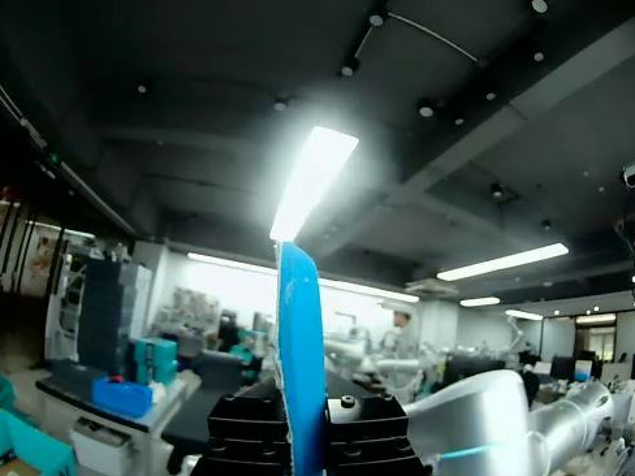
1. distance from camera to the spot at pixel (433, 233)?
3928 mm
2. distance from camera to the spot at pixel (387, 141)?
2409 mm
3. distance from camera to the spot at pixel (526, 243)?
2845 mm
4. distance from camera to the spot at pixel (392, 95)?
1916 mm
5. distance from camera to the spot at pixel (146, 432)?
868 mm
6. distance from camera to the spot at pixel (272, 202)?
3924 mm
